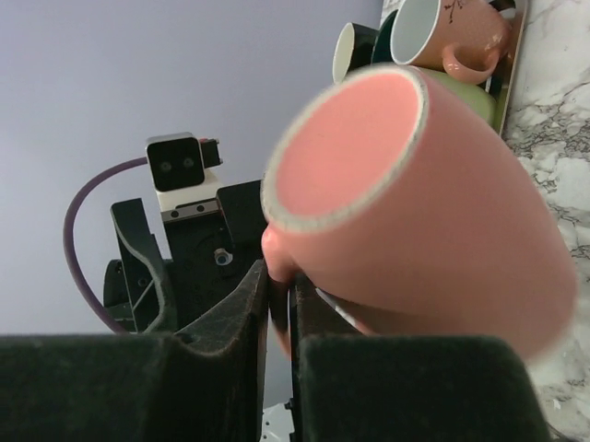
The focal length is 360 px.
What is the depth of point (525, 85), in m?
0.349
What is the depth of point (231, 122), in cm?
69.7
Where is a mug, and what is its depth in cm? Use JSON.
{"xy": [457, 37], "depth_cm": 33.7}
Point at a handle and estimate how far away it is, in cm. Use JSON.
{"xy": [454, 66], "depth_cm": 32.9}
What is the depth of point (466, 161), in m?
0.091
